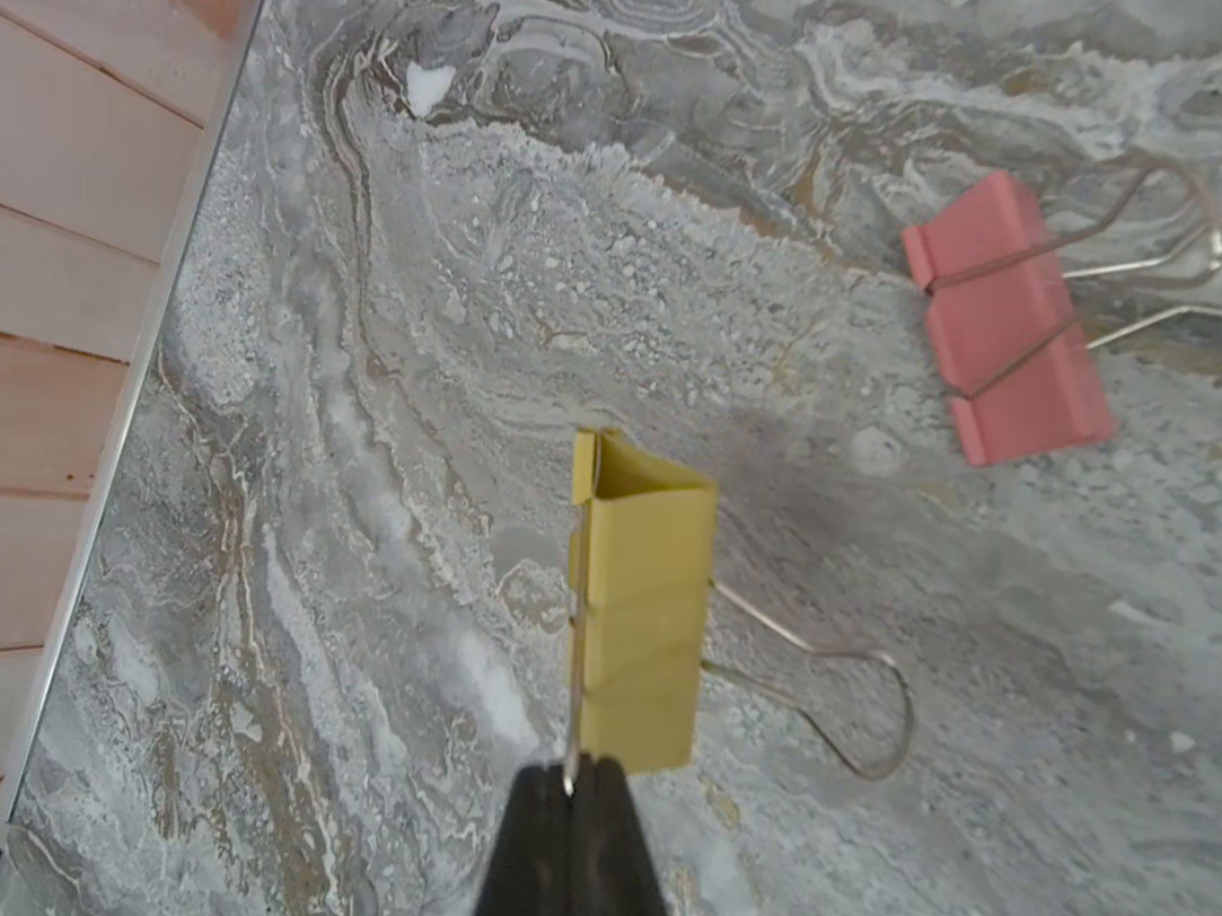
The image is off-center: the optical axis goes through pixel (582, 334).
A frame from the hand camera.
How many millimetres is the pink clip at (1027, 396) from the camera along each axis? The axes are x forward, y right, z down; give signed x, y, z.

(145, 88, 7)

